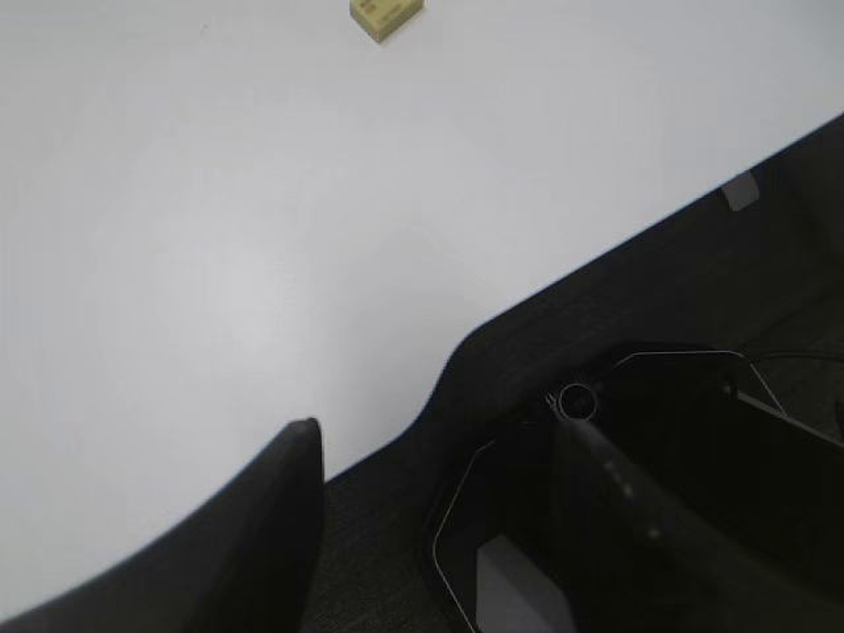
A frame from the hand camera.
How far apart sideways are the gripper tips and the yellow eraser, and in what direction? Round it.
The left/right displacement of the yellow eraser relative to the tool tip is 2 cm left.
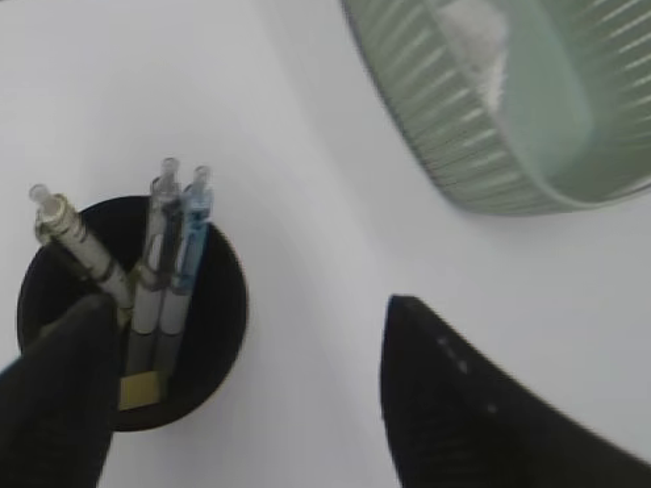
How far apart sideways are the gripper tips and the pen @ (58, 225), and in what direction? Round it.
The left/right displacement of the pen @ (58, 225) relative to the tool tip is 6 cm left.
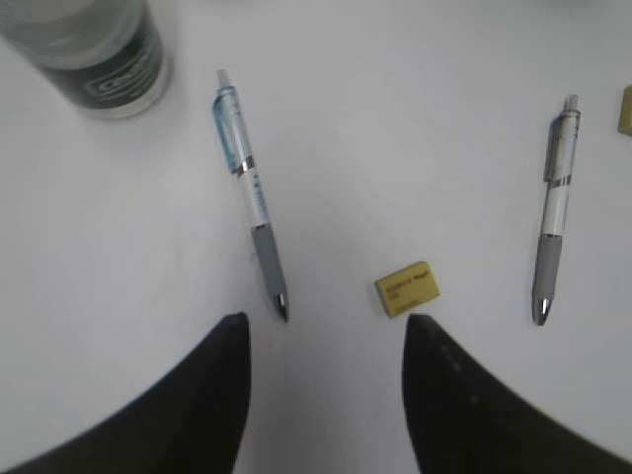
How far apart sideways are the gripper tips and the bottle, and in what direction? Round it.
The left/right displacement of the bottle relative to the tool tip is 9 cm left.
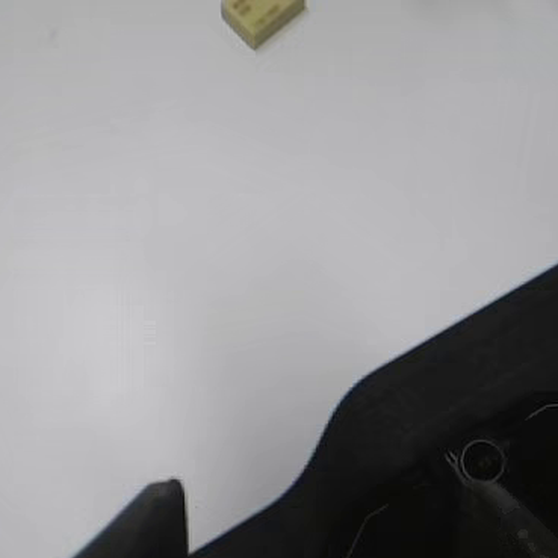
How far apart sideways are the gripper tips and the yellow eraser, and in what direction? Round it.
The left/right displacement of the yellow eraser relative to the tool tip is 2 cm left.
